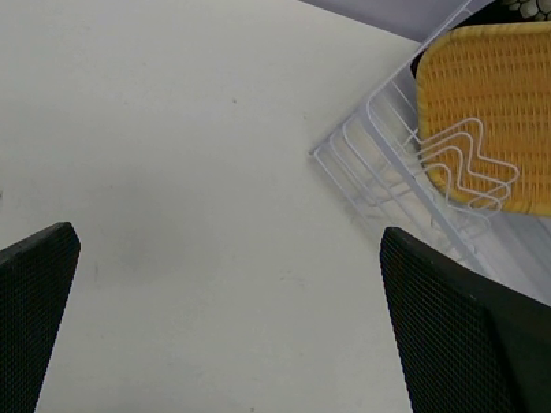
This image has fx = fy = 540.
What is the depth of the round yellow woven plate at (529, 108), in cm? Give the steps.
Real span: about 18.9 cm
Edges: (529, 23), (529, 212)
Span in pixels = 212 - 23 = 189 px
Depth = focal length * real span / span in pixels = 540 * 18.9 / 189 = 54.0 cm
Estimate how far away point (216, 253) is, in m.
0.447
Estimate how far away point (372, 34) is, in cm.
64.1
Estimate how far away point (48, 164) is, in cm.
40.1
